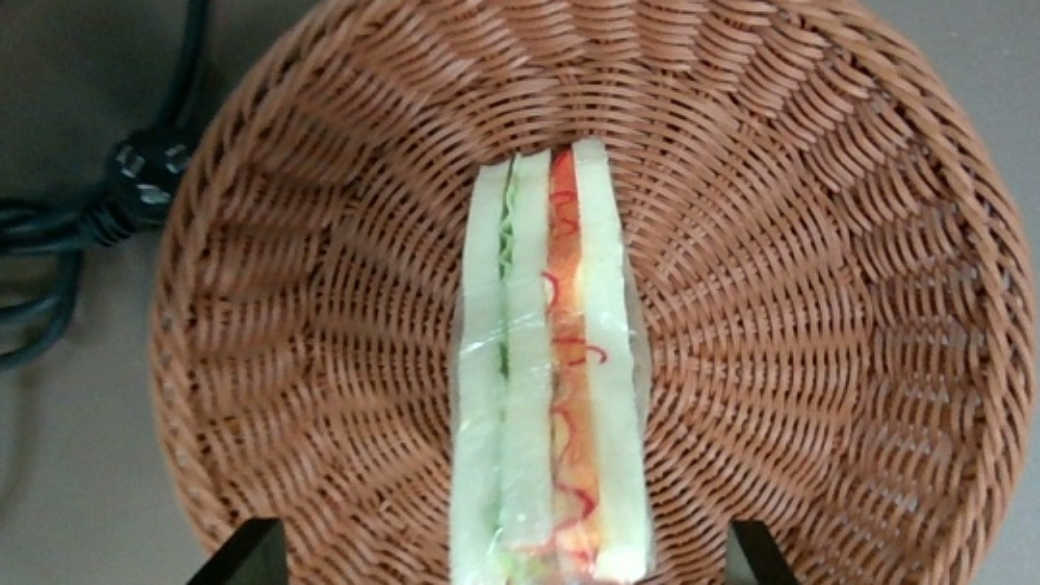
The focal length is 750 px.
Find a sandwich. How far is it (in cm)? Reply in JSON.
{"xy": [544, 418], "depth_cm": 19.7}
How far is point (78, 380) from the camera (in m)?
0.311
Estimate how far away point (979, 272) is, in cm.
23.6
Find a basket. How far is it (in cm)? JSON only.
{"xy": [852, 185], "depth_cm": 26.5}
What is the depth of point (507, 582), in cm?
17.6
